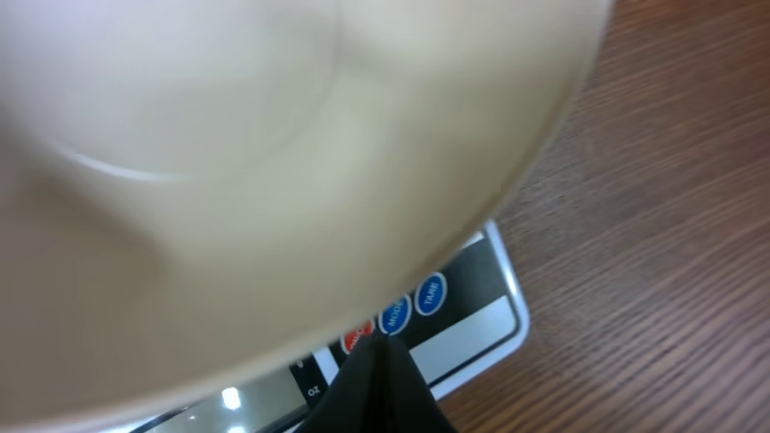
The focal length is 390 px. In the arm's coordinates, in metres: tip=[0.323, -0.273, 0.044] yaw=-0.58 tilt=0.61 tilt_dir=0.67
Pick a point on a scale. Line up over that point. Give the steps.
Scale: pixel (458, 319)
Spot straight below the gripper: (351, 322)
Gap right in the image ≈ 0.037 m
Gap up in the image ≈ 0.002 m
Image right, in the arm's axes = (cos(yaw), sin(yaw)) = (cos(-0.58), sin(-0.58)) = (0.836, -0.548)
Image up, in the arm's axes = (-sin(yaw), cos(yaw)) = (0.548, 0.836)
Move = gap right * image right + gap up * image up = 0.037 * (0.836, -0.548) + 0.002 * (0.548, 0.836) = (0.032, -0.019) m
New position = tip + move = (0.323, -0.273) + (0.032, -0.019) = (0.355, -0.292) m
Distance to move = sqrt(0.032^2 + (-0.019)^2) = 0.037 m
Lined up before moving (within 0.02 m)? 0.037 >= 0.02, so no
